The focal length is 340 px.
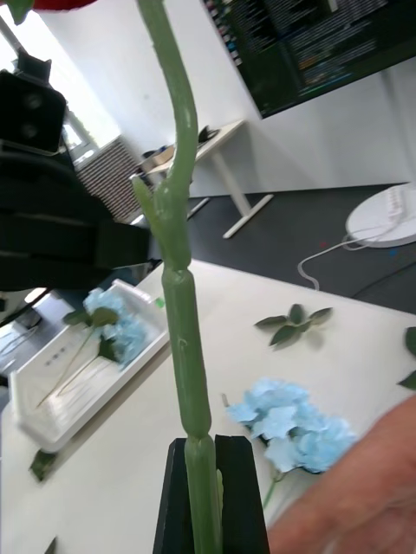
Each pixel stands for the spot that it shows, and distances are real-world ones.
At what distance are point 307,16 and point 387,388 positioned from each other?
159.4 cm

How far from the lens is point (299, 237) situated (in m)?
2.197

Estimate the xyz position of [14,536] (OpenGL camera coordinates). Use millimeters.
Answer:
(-334, -455, -595)

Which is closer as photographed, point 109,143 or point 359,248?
point 359,248

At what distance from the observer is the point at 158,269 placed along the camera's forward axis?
1.162m

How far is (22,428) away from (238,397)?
1.412ft

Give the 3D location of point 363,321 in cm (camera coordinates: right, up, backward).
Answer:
(25.6, -7.0, -54.4)

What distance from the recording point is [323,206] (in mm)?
2320

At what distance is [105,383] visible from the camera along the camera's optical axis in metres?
0.790

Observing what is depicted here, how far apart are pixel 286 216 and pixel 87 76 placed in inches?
99.64

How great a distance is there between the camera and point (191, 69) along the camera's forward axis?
244.1cm

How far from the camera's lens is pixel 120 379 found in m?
0.722

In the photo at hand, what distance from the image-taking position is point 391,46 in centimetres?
137.0

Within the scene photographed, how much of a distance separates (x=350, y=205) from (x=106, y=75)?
2.564 meters

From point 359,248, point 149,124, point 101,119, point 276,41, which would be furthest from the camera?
point 101,119

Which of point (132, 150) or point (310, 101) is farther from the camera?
point (132, 150)

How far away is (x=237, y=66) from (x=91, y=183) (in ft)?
8.503

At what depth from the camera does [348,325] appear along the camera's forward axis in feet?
1.822

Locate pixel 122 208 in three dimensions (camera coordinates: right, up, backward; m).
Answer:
(-0.970, 0.841, -4.077)

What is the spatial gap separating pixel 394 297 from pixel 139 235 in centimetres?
156.0

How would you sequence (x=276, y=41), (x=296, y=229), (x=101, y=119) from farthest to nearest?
(x=101, y=119) > (x=296, y=229) > (x=276, y=41)

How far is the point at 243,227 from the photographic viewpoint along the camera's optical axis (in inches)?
107.82

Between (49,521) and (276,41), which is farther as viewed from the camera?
(276,41)
